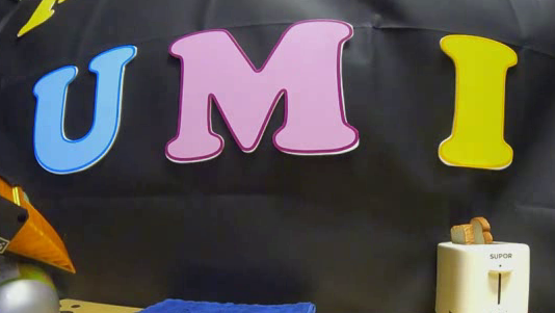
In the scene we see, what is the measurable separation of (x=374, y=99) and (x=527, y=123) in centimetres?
30.9

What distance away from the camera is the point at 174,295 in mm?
662

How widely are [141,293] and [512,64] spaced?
3.216 ft

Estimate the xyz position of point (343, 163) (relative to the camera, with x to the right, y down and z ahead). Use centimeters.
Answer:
(12.2, 1.4, 61.6)

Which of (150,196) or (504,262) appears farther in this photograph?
(150,196)

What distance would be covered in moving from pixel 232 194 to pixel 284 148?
5.68 inches

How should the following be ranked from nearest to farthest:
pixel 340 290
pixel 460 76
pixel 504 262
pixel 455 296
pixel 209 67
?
pixel 504 262
pixel 455 296
pixel 460 76
pixel 340 290
pixel 209 67

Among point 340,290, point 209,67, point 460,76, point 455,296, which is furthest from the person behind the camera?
point 209,67

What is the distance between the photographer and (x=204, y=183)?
2.157 ft

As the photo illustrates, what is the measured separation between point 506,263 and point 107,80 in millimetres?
871

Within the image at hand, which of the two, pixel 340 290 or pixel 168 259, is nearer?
pixel 340 290

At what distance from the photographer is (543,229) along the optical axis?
0.481 m

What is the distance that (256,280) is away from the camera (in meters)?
0.636

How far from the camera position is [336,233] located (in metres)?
0.614

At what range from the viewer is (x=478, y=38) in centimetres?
54.8

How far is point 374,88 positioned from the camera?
60.7 centimetres

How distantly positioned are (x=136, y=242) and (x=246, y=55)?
503 mm

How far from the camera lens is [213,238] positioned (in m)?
0.652

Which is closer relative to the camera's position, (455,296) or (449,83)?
(455,296)

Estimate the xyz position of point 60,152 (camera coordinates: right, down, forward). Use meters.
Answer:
(-0.521, -0.051, 0.690)

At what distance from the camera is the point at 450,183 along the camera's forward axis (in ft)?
1.896

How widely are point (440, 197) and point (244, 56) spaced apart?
495 mm

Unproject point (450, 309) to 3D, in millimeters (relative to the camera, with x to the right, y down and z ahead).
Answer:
(277, 264, 425)
